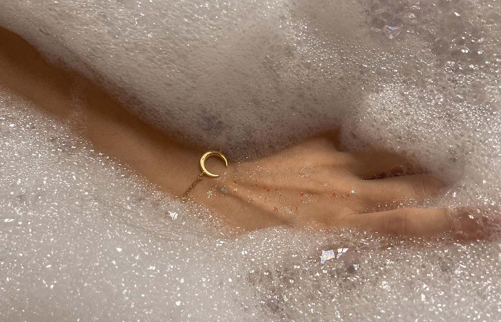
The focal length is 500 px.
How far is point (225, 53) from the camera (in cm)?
28.8
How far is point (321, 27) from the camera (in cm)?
29.8
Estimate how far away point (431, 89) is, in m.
0.291
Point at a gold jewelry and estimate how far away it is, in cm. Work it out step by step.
Position in the image: (205, 170)
Endpoints: (181, 200), (219, 151)
Size in pixels = sqrt((219 - 181)^2 + (200 - 151)^2) = 62 px
Real size: about 3.9 cm
Distance = focal length * real size / size in pixels = 500 * 3.9 / 62 = 31.5 cm
